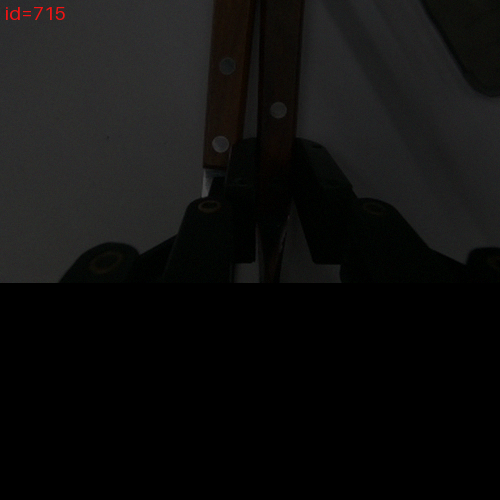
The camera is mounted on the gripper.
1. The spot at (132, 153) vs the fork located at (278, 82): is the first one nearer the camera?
No
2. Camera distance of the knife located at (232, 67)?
8.3 cm
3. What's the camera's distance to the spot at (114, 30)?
11.1 cm
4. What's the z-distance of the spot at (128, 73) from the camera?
11.1 cm
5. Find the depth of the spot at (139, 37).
11.1 cm
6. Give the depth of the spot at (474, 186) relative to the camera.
10.7 cm
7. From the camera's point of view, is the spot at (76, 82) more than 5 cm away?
Yes
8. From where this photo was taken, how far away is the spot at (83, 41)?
11.2 cm
